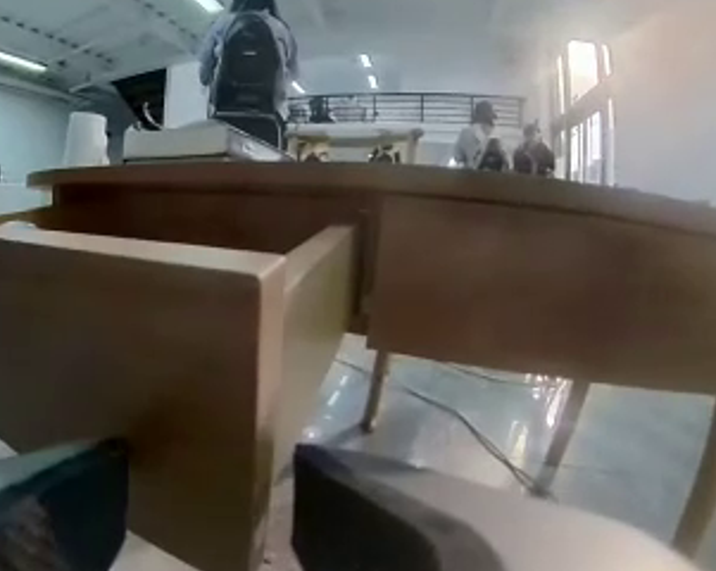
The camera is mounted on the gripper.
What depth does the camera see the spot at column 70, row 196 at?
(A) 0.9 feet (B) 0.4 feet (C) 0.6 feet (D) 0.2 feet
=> A
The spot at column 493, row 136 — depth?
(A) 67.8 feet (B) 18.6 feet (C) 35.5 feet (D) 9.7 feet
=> D
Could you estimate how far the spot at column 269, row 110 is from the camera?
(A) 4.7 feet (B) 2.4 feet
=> A
